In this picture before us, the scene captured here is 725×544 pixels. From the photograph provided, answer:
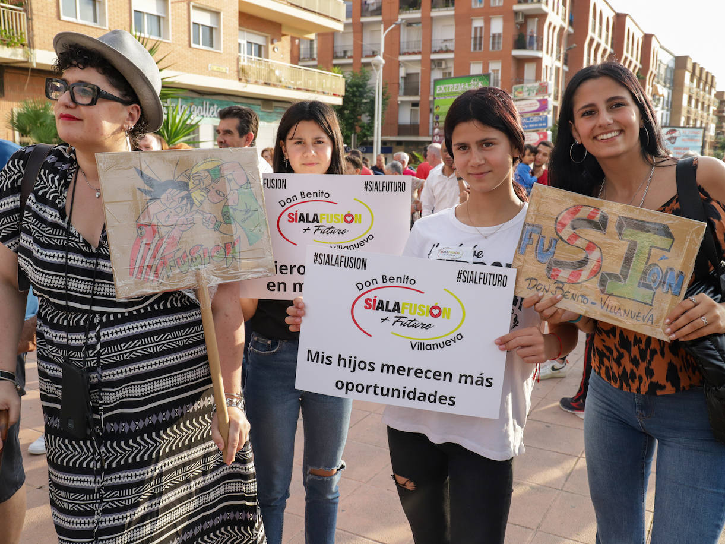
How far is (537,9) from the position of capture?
123ft

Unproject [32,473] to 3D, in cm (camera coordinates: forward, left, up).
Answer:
(357, 204, -125)

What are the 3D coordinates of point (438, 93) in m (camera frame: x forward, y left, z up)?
(25.85, -3.47, 8.14)

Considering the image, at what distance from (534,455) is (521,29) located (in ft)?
135

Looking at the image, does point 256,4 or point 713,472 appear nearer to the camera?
point 713,472

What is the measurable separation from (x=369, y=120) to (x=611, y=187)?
4022cm

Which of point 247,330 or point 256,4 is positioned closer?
point 247,330

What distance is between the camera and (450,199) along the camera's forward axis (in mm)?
6297

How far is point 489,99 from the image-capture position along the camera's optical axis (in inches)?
75.8

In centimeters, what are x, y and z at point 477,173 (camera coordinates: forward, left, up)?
(195, -39, 34)

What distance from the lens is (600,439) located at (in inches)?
75.6

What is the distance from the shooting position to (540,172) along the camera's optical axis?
8064 mm

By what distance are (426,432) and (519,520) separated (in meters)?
1.44

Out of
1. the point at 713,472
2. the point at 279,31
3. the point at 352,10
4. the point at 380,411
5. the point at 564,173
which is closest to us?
the point at 713,472

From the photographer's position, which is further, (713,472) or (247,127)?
(247,127)

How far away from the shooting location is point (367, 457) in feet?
12.3

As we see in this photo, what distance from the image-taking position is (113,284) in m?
1.69

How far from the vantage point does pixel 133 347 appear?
1.70m

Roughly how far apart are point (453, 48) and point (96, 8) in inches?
1139

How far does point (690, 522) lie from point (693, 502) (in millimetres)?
64

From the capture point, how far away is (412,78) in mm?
41991

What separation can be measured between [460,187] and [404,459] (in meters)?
3.37

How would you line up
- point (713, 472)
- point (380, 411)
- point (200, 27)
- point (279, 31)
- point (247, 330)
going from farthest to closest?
point (279, 31) → point (200, 27) → point (380, 411) → point (247, 330) → point (713, 472)
